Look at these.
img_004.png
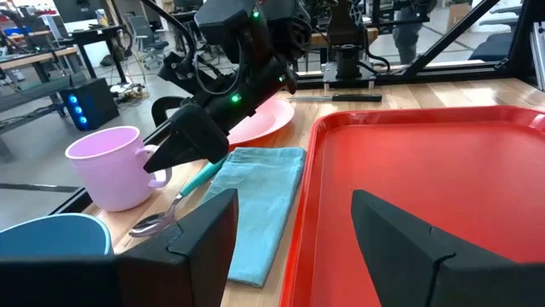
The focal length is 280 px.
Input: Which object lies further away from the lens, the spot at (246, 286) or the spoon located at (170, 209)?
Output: That would be the spoon located at (170, 209).
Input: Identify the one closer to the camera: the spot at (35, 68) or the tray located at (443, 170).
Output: Pretty sure it's the tray located at (443, 170).
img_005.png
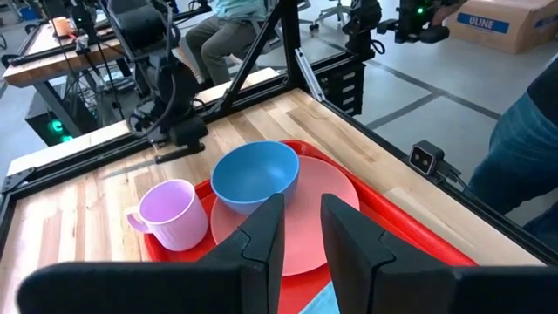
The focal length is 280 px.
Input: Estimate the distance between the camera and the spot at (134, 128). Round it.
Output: Maybe 50 centimeters.
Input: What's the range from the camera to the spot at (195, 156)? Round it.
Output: 66 centimeters from the camera.
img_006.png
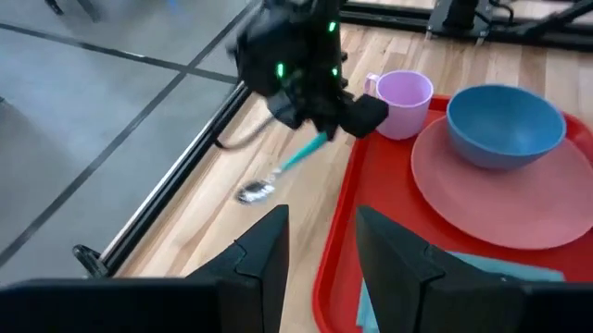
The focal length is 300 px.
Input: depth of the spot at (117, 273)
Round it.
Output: It's 44 centimeters away.
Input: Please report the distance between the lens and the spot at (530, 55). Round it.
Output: 63 centimeters or so.
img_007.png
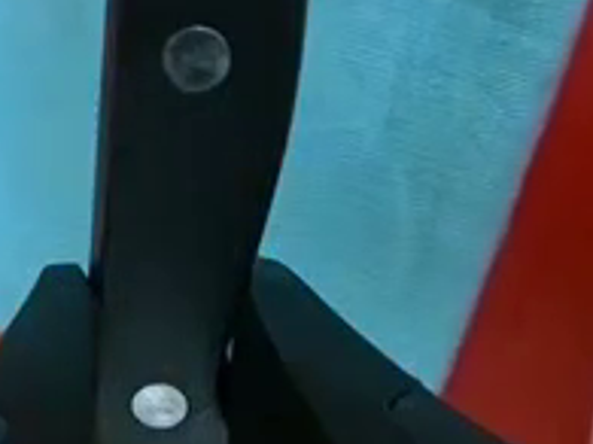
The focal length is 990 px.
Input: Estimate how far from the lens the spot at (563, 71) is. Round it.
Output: 13 centimeters or so.
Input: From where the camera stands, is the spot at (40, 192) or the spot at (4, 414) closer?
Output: The spot at (4, 414) is closer to the camera.
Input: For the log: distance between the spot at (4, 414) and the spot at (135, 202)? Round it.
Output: That's roughly 3 centimeters.
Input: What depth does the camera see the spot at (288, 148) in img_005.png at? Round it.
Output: 50 centimeters or so.
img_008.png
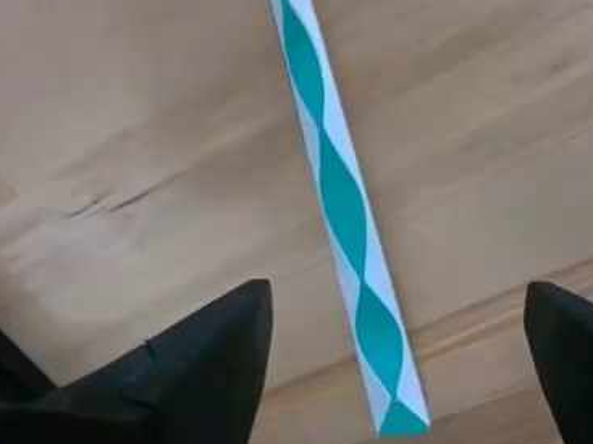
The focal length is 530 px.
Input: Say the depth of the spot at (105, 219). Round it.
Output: Roughly 12 centimeters from the viewpoint.
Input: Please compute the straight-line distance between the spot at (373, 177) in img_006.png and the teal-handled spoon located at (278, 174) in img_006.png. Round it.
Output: Approximately 16 centimeters.
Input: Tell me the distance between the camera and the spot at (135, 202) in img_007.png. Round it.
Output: About 9 centimeters from the camera.
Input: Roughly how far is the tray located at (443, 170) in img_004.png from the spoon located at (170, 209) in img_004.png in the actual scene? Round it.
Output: Roughly 35 centimeters in a straight line.
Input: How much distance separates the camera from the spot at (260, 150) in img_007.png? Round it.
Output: Close to 9 centimeters.
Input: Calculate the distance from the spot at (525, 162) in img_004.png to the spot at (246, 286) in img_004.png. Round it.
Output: Best guess: 37 centimeters.
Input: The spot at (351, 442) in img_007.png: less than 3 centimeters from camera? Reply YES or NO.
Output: NO
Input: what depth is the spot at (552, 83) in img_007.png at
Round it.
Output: Looks like 13 centimeters.
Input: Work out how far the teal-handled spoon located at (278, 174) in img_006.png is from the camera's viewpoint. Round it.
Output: It's 51 centimeters away.
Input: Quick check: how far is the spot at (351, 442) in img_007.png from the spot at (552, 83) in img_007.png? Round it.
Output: About 7 centimeters, straight-line.
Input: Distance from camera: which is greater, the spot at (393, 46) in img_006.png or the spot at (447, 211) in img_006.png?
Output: The spot at (393, 46) in img_006.png is deeper.
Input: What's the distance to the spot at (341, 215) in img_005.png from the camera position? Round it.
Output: 9 centimeters.
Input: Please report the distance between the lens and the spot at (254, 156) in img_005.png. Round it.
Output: Estimated at 53 centimeters.
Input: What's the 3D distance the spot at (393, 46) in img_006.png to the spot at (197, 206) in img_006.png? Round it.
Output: ~56 centimeters
